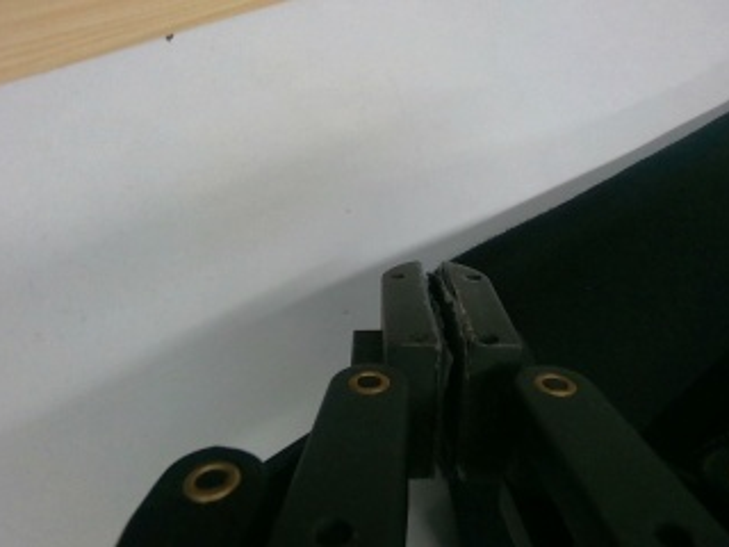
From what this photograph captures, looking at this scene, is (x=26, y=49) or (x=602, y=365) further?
(x=26, y=49)

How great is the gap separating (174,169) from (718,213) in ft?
0.668

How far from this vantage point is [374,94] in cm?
19.1

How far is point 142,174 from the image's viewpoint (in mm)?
169

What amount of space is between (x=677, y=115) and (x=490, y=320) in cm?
17.9

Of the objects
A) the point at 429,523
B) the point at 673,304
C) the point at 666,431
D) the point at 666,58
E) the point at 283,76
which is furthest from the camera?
the point at 666,58

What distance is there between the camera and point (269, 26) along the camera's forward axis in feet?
0.655

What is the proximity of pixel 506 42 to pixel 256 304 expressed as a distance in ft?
0.510

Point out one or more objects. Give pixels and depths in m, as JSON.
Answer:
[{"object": "black cloth", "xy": [702, 229], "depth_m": 0.182}]

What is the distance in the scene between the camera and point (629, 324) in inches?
6.47

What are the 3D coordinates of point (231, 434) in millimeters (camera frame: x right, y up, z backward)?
(-37, -45, -140)

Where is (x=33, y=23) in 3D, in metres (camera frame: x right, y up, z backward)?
(-0.134, 0.101, -0.205)

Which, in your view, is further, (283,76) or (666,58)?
(666,58)

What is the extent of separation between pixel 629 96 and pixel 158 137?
0.190 meters

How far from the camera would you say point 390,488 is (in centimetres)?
5.4

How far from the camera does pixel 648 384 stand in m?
0.157

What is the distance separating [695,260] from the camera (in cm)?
17.7

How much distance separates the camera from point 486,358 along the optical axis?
79 mm
